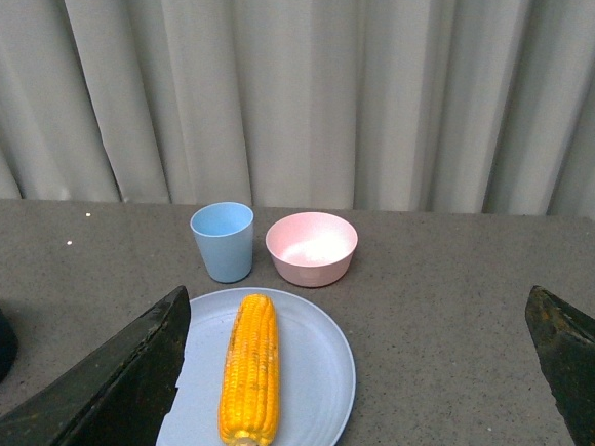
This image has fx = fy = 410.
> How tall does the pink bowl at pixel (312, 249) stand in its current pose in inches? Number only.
1.6
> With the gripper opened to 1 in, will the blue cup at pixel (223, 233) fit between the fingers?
no
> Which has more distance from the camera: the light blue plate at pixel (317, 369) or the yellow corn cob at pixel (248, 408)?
light blue plate
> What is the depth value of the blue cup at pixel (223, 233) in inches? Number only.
21.3
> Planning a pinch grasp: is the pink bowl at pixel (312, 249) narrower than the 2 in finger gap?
no
